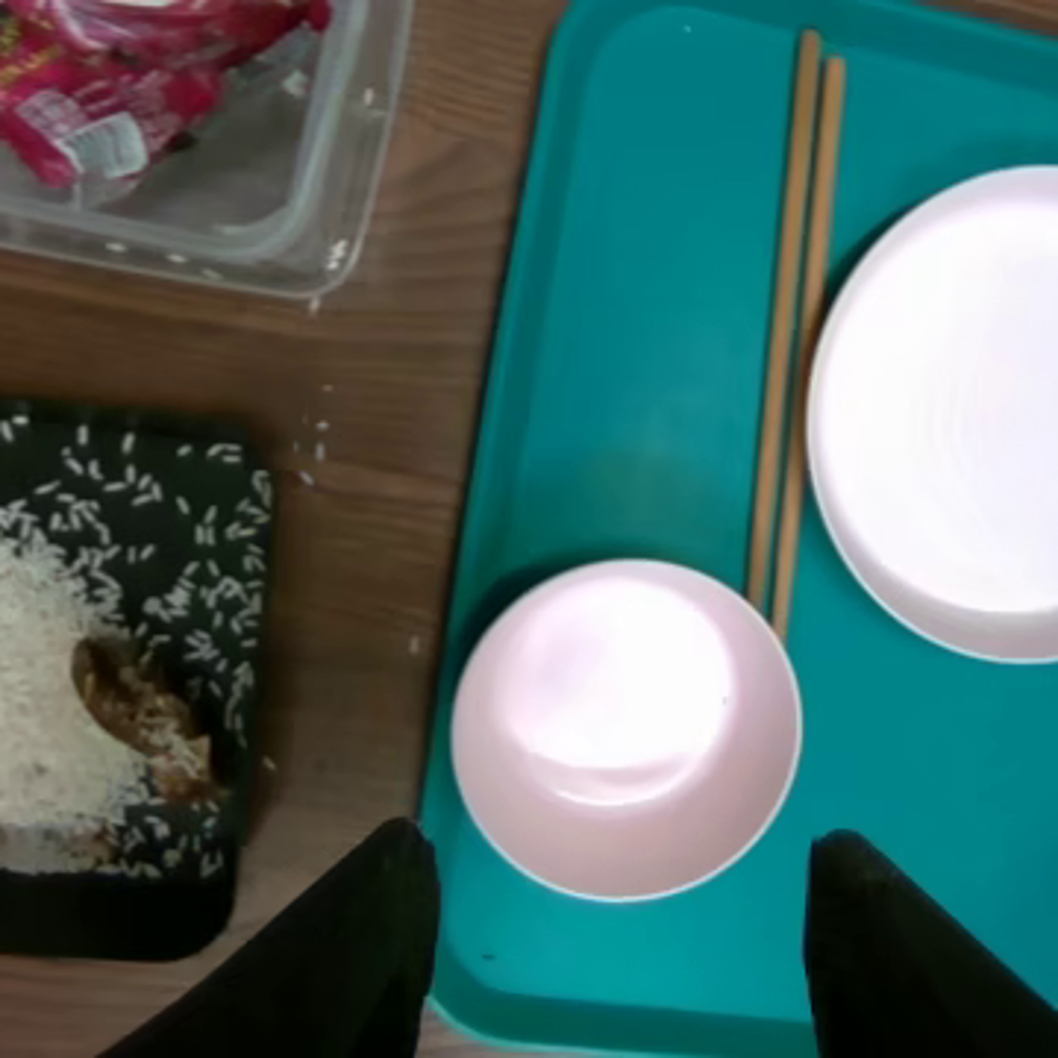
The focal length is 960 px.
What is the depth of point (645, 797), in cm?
36.7
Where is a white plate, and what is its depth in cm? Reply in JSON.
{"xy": [1035, 409], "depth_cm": 37.6}
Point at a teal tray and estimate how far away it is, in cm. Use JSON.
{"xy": [624, 351], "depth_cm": 35.7}
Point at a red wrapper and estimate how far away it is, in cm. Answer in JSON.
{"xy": [69, 72], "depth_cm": 27.2}
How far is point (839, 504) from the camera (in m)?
0.364
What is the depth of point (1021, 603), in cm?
38.3
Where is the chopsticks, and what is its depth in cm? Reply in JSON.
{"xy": [794, 295], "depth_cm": 36.2}
